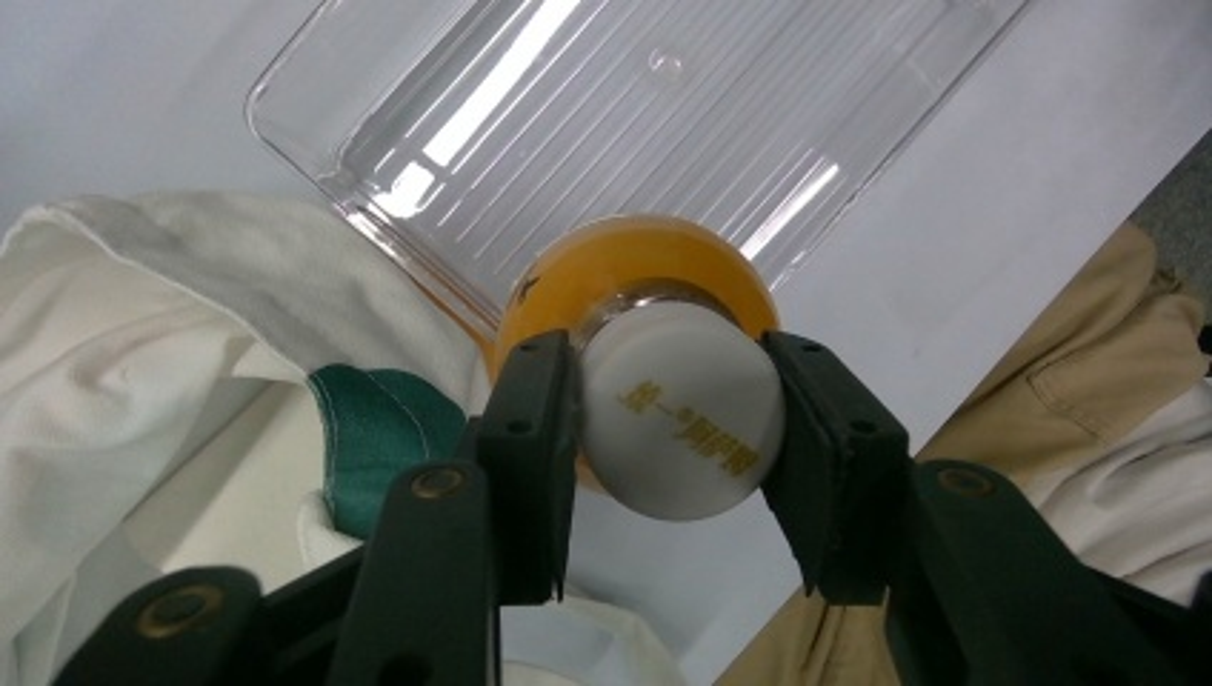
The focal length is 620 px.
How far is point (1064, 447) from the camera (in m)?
0.376
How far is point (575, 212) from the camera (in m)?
0.264
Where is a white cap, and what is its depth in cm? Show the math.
Position in the image: (684, 393)
Endpoints: (681, 304), (681, 518)
Size in pixels = 518 - 304 = 214 px
Real size ≈ 3.2 cm
Distance = focal length * real size / size in pixels = 620 * 3.2 / 214 = 9.3 cm
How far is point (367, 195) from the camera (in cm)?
25.3
